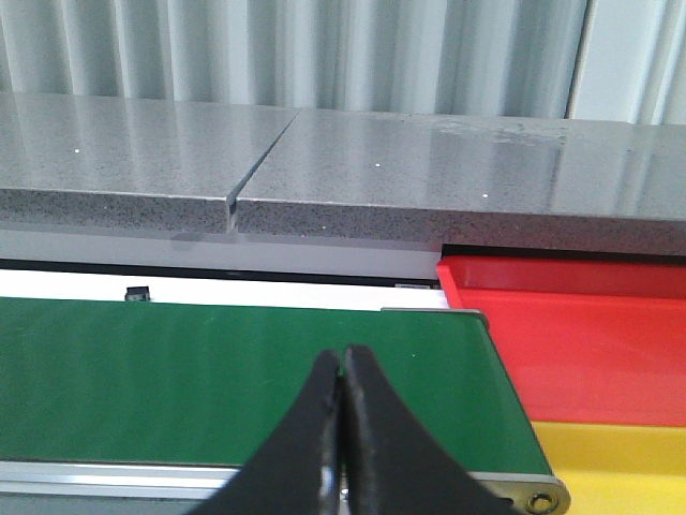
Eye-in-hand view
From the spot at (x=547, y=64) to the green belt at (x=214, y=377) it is 94 cm.
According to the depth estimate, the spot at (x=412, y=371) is 32 cm from the camera.
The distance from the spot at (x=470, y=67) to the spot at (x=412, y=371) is 84 cm.
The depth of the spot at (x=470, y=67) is 102 cm.
